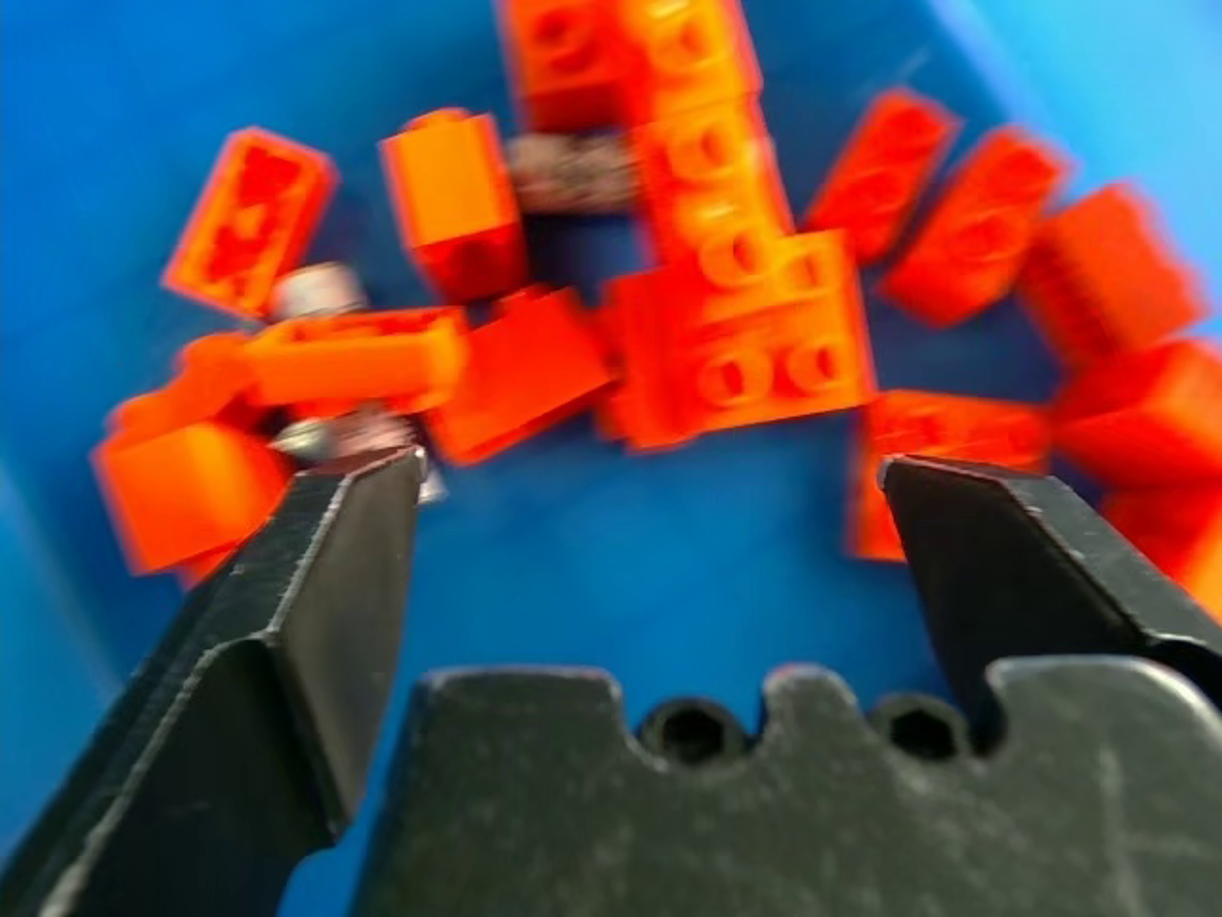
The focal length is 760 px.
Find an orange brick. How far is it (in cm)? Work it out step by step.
Location: (270, 186)
Endpoints: (214, 306), (291, 141)
Span in pixels = √((291 - 214)² + (306 - 141)²) = 182 px
True span ≈ 3.3 cm
Distance = focal length × true span / span in pixels = 760 × 3.3 / 182 = 13.8 cm
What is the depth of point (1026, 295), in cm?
14.7
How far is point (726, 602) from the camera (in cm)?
13.7
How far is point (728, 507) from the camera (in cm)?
14.0
